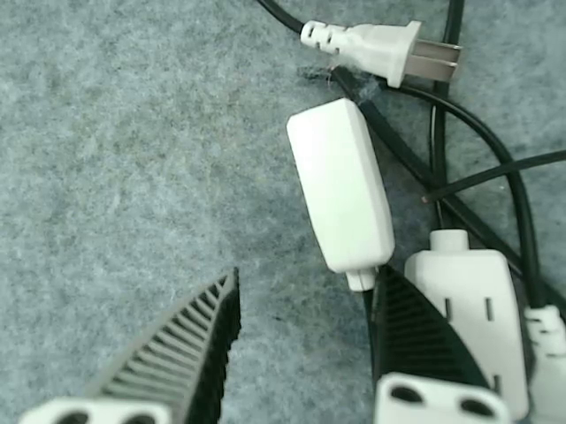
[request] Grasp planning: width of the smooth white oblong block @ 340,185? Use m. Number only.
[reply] 0.024
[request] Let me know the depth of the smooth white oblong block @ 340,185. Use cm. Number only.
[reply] 11.6
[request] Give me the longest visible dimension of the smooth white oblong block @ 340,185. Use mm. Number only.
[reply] 59
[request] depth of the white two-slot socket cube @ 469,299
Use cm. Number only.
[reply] 12.1
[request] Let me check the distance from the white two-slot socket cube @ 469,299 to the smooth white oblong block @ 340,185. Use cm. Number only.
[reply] 5.2
